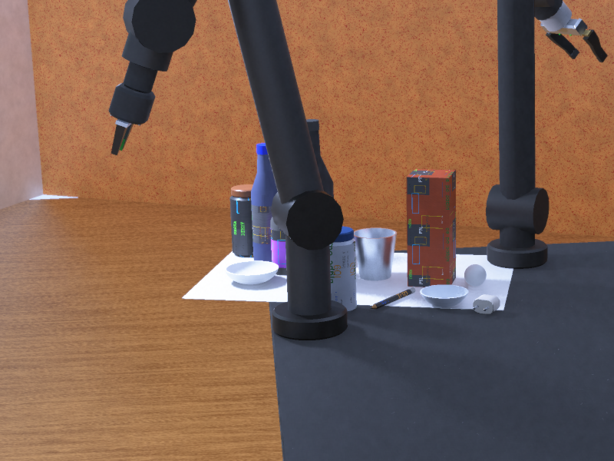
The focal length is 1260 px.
### I'd like the distance from the camera to the plug at (486, 304). In meters, please. Format: JSON
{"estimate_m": 2.12}

### depth of the box at (430, 227)
In meters, please. Format: JSON
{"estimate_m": 2.25}

### If you measured straight from the pencil at (393, 298) to the cup at (374, 253) with a ruler, what would you get? In meters, please. Format: JSON
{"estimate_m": 0.14}

### How far does the camera sit from the pencil at (393, 298)? In meters, please. Format: JSON
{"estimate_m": 2.20}

### How do the cup at (374, 253) and pixel (24, 326) compare, which is closer to the camera? Format: JSON
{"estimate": "cup at (374, 253)"}

### How far away does pixel (587, 274) sit from the point where this was shot? In meters, please. Format: JSON
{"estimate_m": 2.34}

### What distance separates pixel (401, 451) from the camera? In meters, please. Format: JSON
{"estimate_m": 1.59}

